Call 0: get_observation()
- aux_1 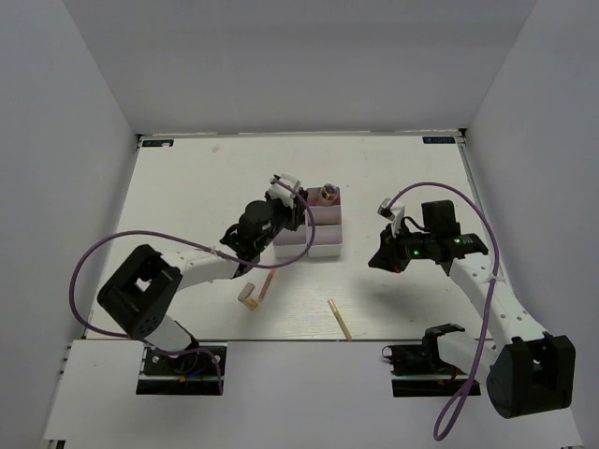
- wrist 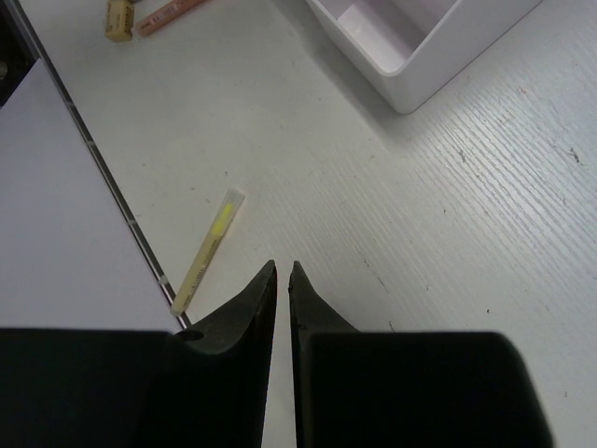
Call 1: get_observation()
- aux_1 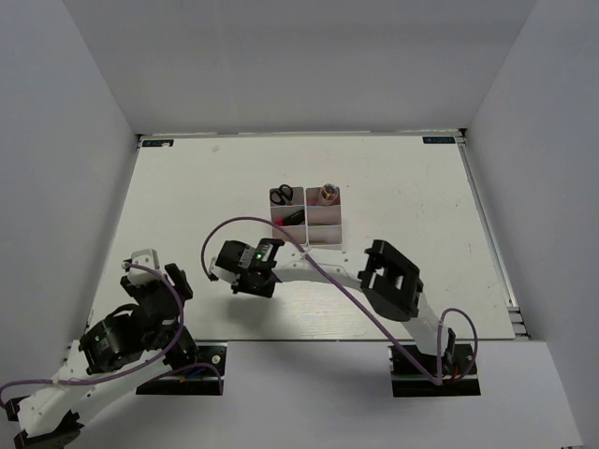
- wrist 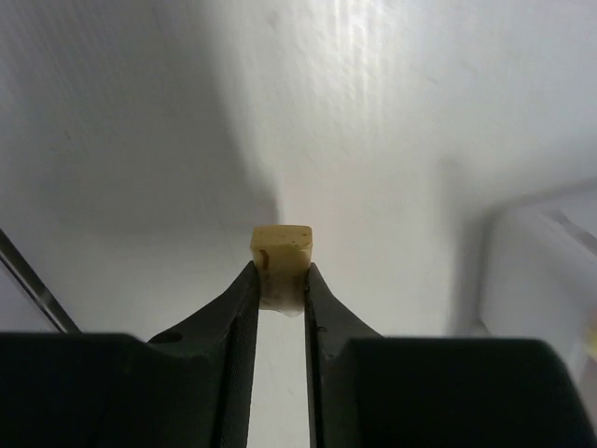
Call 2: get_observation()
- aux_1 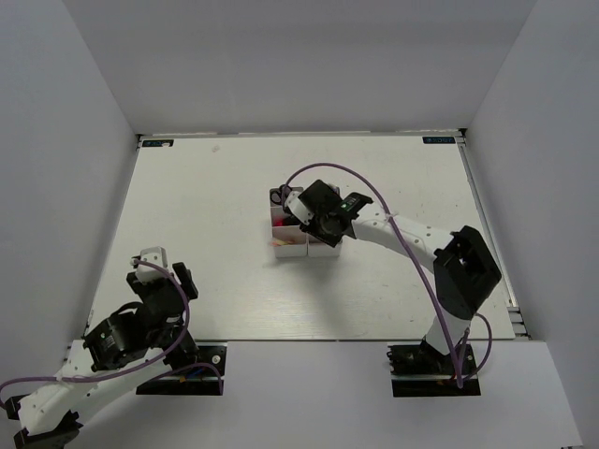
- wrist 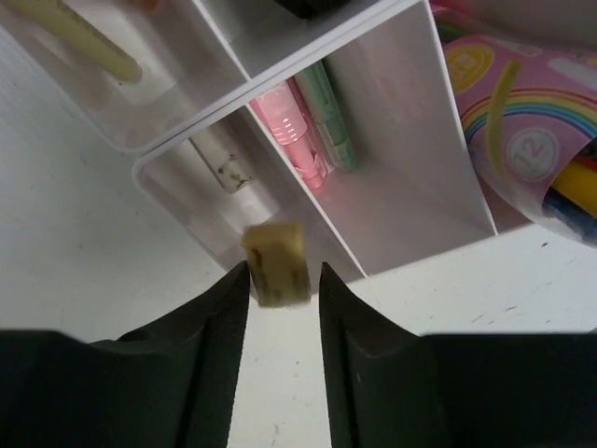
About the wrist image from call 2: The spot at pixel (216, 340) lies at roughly 9.4 centimeters from the camera.
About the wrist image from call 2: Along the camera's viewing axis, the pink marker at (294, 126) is 19.6 centimeters out.
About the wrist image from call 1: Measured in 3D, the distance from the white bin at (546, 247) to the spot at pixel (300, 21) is 13.9 centimeters.
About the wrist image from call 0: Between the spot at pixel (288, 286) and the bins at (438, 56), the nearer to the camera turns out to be the spot at pixel (288, 286).
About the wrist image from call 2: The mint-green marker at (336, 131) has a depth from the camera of 19.7 centimeters.
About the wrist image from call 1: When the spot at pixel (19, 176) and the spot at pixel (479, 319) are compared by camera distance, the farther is the spot at pixel (479, 319).
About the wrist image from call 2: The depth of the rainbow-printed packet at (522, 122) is 10.1 centimeters.
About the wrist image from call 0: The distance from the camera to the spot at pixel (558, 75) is 21.6 centimeters.
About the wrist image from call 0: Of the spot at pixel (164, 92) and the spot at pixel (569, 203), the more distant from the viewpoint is the spot at pixel (164, 92).
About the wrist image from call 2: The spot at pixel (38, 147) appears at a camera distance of 17.5 centimeters.
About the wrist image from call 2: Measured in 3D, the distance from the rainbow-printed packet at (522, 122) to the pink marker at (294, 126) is 11.8 centimeters.
